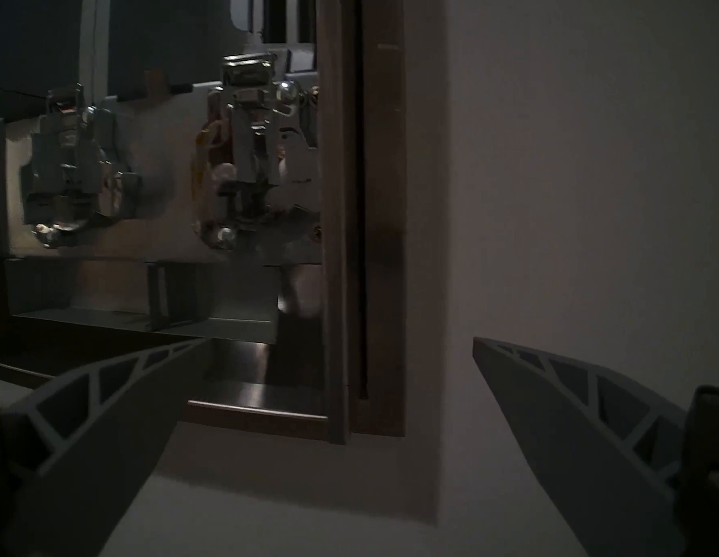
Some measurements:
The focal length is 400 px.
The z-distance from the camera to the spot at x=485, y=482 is 26 cm.
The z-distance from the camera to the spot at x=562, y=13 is 20 cm.
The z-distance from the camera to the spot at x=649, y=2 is 19 cm.
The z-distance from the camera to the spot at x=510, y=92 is 21 cm.
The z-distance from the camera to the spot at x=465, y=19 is 21 cm.
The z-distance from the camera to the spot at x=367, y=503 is 28 cm.
